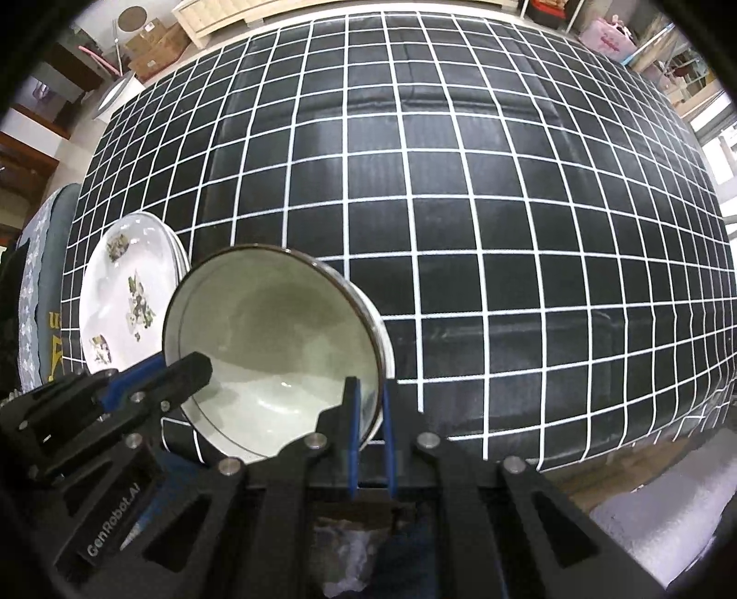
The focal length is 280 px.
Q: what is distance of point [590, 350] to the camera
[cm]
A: It's 18 cm away.
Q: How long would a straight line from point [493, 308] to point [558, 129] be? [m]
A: Roughly 0.21 m.
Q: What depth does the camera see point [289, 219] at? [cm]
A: Estimated at 21 cm.
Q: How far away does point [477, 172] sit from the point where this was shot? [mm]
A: Close to 197 mm.
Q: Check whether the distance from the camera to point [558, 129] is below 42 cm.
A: Yes
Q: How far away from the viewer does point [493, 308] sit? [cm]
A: Around 19 cm.
